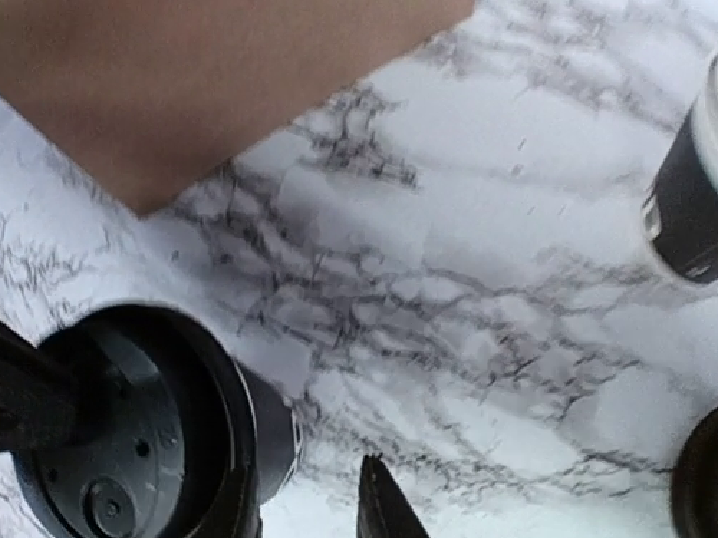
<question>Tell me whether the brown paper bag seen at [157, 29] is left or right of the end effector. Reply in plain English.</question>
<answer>I'm going with left.</answer>
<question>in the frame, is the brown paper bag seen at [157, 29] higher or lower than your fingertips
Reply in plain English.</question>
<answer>The brown paper bag seen at [157, 29] is higher in the frame.</answer>
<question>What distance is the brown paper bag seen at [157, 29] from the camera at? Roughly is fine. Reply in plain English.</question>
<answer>Approximately 210mm.</answer>
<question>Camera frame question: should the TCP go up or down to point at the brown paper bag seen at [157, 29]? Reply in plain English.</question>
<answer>In the picture, up.</answer>
